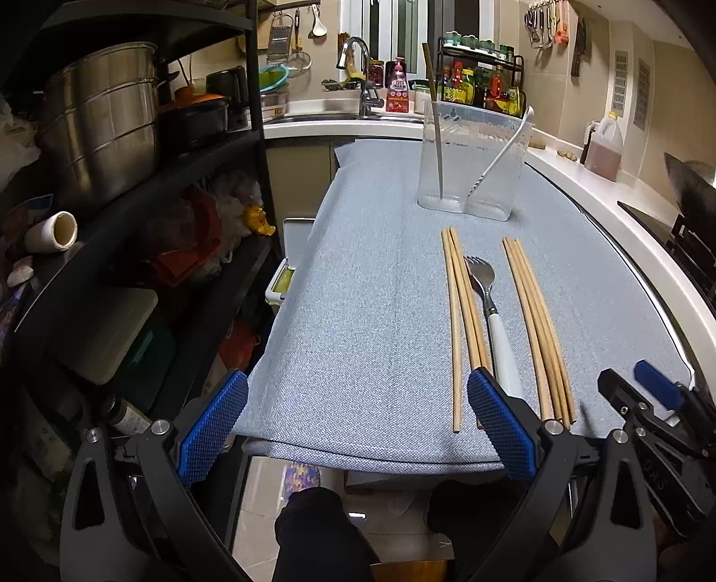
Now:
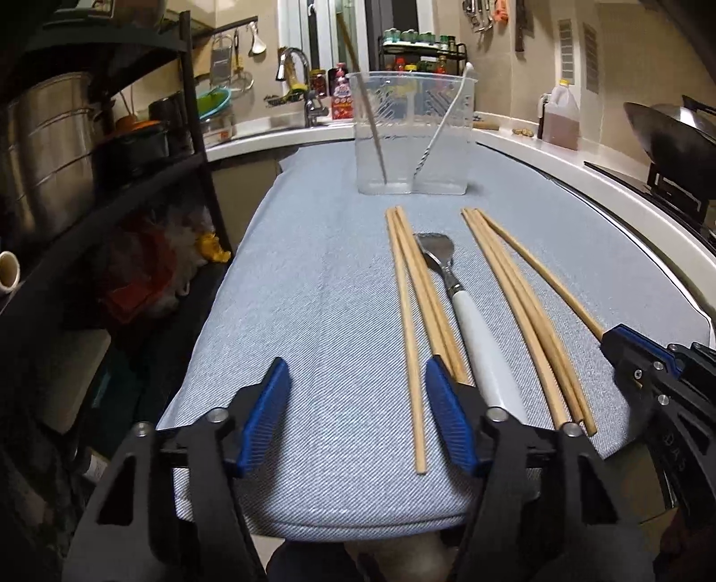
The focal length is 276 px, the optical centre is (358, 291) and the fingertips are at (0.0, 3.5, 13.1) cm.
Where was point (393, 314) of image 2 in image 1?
[445, 322]
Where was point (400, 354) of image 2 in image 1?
[449, 352]
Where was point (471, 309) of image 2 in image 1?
[500, 329]
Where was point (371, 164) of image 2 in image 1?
[431, 180]
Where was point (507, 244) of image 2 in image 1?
[534, 277]
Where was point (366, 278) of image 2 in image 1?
[426, 290]
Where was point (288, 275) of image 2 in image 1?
[365, 278]
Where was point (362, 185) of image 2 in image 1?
[420, 197]
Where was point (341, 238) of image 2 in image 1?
[406, 251]
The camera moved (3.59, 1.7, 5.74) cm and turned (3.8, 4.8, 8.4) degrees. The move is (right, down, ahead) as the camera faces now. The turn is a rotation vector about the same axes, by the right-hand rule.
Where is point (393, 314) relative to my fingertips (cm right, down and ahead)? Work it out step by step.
Match in image 1: (445, 322)
Lens distortion: too large to triangulate
Depth: about 15.8 cm
Right of the camera = (x - centre x) * depth / focal length = (393 - 358) * 15.8 / 276 = 2.0 cm
Down from the camera = (y - centre y) * depth / focal length = (314 - 291) * 15.8 / 276 = 1.3 cm
Offset = (right, down, depth) - fingertips = (2.0, 1.3, 15.8) - (0.0, 3.5, 13.1) = (2.0, -2.2, 2.7) cm
Is that point where the fingertips would close? no
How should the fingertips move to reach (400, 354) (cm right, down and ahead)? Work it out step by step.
Match in image 1: (449, 352)
Lens distortion: too large to triangulate
Depth: about 13.4 cm
Right of the camera = (x - centre x) * depth / focal length = (400 - 358) * 13.4 / 276 = 2.0 cm
Down from the camera = (y - centre y) * depth / focal length = (354 - 291) * 13.4 / 276 = 3.1 cm
Offset = (right, down, depth) - fingertips = (2.0, 3.1, 13.4) - (0.0, 3.5, 13.1) = (2.0, -0.4, 0.3) cm
Is that point where the fingertips would close? maybe
